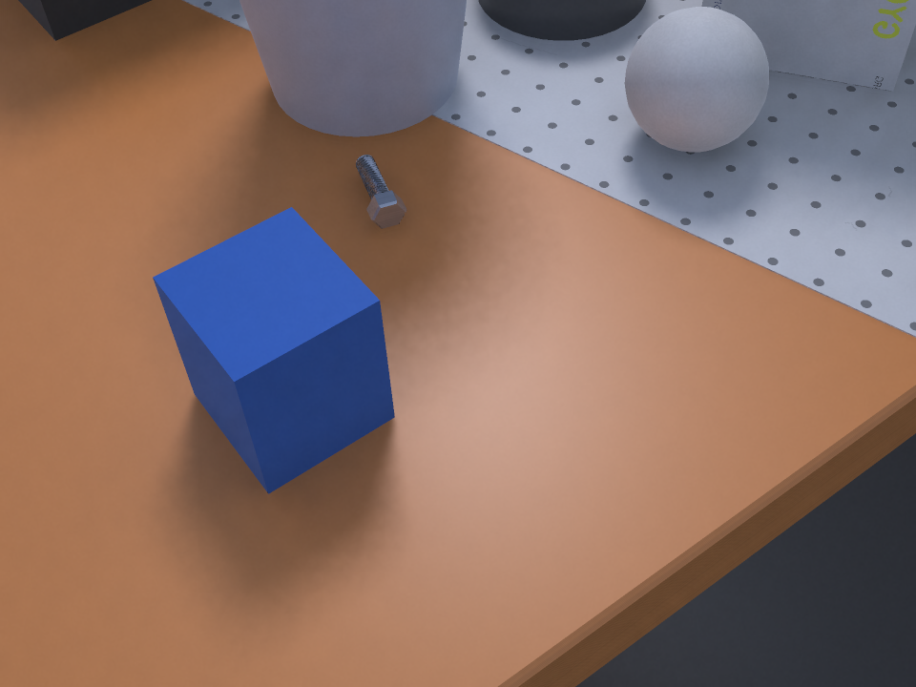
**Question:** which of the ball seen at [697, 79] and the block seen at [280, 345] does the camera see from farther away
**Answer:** The ball sits farther back.

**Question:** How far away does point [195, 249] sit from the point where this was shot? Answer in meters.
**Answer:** I'd say 0.322 meters.

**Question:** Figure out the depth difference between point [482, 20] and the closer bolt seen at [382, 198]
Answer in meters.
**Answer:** Approximately 0.067 meters.

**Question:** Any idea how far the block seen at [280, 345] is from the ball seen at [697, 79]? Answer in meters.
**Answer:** It comes to 0.145 meters.

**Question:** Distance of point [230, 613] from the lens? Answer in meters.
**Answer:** Close to 0.250 meters.

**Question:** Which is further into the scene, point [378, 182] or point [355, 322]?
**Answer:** I'd go with point [378, 182].

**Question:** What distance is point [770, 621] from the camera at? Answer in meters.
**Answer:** Somewhere near 1.253 meters.

